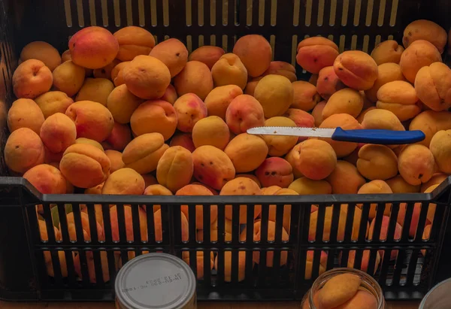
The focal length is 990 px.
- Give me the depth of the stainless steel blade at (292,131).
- 3.9 ft
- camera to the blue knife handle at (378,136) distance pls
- 3.9 ft
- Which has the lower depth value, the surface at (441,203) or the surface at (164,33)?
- the surface at (441,203)
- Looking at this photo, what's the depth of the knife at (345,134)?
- 3.9 ft
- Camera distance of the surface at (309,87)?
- 4.3 ft
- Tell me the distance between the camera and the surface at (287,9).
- 4.5 ft
